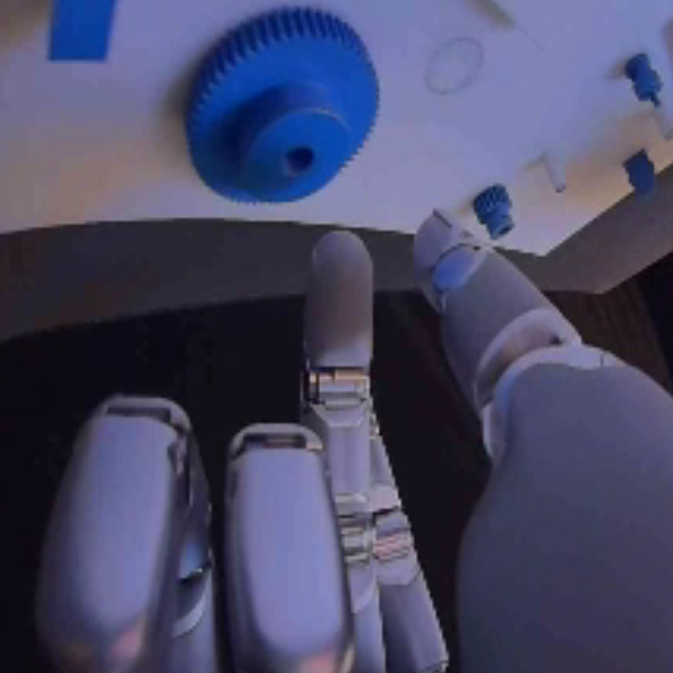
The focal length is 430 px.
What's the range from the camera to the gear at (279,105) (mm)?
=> 118mm
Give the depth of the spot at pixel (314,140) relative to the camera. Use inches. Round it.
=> 5in
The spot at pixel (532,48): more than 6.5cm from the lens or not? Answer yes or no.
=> yes
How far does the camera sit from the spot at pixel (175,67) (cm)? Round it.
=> 11cm
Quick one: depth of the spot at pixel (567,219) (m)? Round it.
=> 0.31m
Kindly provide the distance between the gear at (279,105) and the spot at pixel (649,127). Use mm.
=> 235mm
